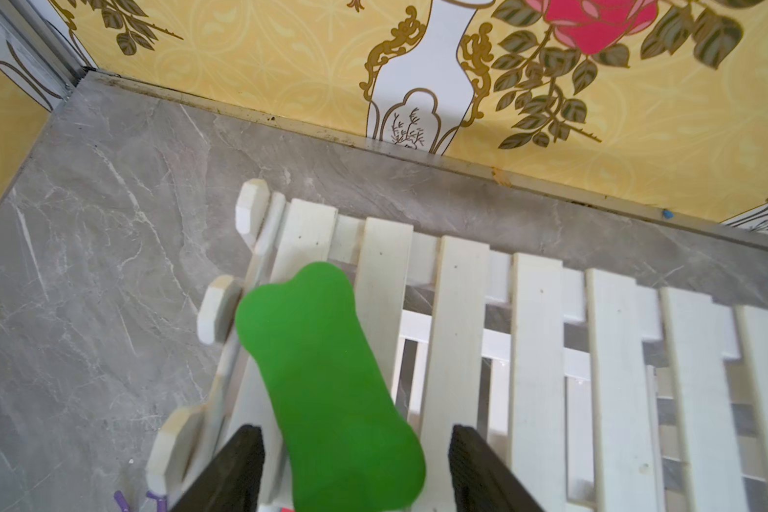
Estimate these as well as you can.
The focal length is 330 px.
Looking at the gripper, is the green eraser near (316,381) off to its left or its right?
left
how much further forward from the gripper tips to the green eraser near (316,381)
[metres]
0.010 metres
